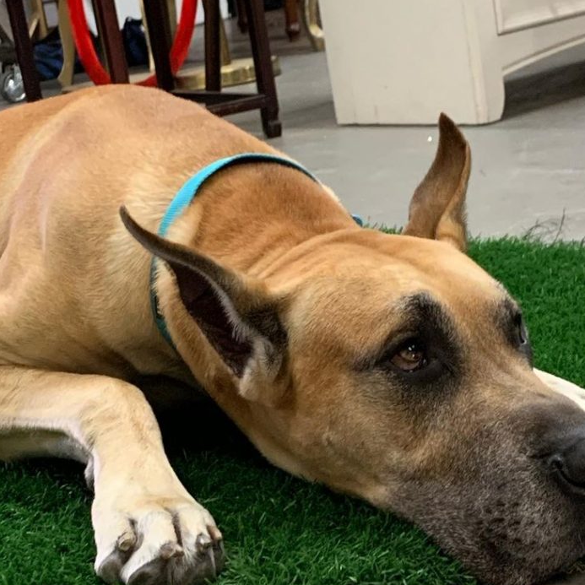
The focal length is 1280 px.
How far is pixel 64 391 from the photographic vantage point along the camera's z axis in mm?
1942

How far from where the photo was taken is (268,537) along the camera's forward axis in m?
1.66

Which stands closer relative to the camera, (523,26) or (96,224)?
(96,224)

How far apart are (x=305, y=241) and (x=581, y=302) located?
2.80ft

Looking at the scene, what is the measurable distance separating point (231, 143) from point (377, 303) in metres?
0.62

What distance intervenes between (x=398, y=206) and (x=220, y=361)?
6.34ft

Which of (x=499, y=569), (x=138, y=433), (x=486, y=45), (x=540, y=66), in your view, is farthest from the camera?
(x=540, y=66)

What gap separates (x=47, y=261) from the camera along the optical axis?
2052 millimetres

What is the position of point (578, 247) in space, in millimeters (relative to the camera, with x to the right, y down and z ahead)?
(646, -101, 2895)

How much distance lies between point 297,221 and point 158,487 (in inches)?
19.1

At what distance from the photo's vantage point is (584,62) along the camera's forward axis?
19.5 ft

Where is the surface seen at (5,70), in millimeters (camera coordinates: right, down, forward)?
(-1740, -1346, 7688)

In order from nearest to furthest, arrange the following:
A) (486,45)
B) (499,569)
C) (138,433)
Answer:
(499,569) → (138,433) → (486,45)

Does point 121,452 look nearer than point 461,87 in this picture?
Yes

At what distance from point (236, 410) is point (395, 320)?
355mm

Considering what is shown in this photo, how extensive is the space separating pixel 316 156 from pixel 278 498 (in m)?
2.89

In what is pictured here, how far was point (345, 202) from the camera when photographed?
148 inches

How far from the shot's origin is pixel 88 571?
5.32 feet

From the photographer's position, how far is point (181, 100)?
94.7 inches

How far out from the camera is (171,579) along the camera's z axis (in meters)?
1.54

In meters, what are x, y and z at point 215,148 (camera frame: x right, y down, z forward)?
(-0.13, -0.24, 2.12)

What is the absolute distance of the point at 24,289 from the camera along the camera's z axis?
6.74ft

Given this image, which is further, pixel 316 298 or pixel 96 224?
pixel 96 224
